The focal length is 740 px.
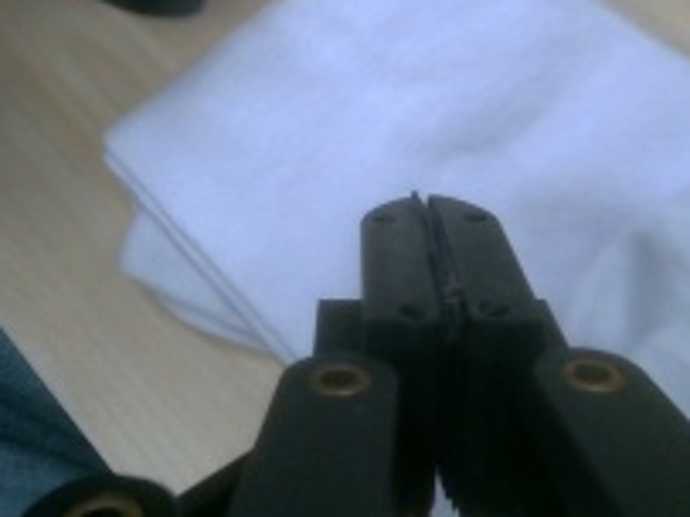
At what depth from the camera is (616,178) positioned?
11.5cm

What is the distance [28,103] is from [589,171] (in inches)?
5.97

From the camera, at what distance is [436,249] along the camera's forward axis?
3.42 inches

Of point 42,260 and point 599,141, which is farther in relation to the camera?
point 42,260

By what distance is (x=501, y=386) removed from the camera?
74 mm

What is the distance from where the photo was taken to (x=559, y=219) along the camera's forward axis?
0.385 ft

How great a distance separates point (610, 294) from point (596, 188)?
1.7 cm

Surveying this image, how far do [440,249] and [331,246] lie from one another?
4.8 centimetres

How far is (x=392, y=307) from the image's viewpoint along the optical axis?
0.252ft

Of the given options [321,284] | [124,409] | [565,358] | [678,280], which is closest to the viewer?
[565,358]

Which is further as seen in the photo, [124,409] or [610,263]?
[124,409]

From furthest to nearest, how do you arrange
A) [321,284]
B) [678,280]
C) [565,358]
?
[321,284], [678,280], [565,358]

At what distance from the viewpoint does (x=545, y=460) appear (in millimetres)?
65

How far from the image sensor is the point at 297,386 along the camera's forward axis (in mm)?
69

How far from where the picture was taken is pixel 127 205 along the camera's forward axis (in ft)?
0.59

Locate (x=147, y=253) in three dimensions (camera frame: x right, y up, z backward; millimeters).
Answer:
(-44, 1, -168)

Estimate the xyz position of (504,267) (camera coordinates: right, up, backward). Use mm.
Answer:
(17, -1, -80)

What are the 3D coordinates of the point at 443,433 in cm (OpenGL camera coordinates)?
(1.0, -1.8, -7.7)

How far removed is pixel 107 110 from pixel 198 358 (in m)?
0.07

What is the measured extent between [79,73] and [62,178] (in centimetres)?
2.9

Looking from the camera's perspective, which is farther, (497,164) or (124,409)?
(124,409)

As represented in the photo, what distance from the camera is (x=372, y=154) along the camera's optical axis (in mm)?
132
